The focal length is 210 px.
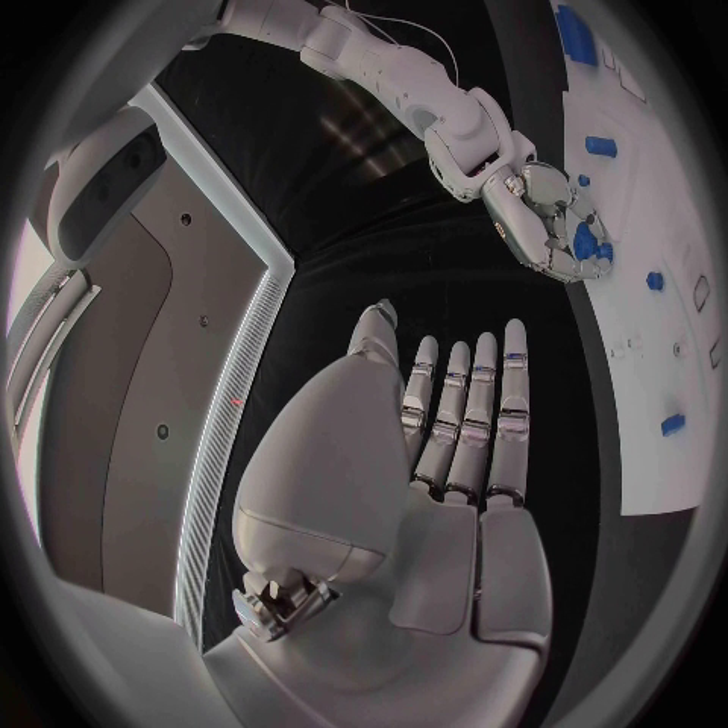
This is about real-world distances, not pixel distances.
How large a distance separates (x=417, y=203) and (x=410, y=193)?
0.209ft

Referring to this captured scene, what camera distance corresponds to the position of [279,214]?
1327 millimetres

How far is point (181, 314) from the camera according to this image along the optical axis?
3.201ft

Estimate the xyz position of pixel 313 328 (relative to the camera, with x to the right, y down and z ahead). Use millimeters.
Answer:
(-290, -159, 1102)

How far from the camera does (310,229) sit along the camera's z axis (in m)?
1.357

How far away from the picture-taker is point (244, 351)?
1.260 meters

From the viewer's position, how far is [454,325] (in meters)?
0.669

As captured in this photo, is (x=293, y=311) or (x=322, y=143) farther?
(x=293, y=311)

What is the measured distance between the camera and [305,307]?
1236mm

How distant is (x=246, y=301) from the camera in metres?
1.298

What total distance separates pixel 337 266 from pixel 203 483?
4.631ft

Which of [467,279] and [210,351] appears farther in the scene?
[210,351]

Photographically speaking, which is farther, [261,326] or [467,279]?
[261,326]

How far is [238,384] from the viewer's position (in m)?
1.227

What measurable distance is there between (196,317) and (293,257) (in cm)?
82.4

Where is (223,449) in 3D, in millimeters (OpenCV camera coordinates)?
(-938, 445, 1137)

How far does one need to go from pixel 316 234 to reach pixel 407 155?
77.9 centimetres

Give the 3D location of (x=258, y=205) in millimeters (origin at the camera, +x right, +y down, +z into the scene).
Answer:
(-840, -991, 1312)

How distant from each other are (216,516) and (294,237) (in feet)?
5.601

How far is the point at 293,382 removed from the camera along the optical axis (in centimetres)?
102.9

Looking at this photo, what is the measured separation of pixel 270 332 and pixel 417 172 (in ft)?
4.047
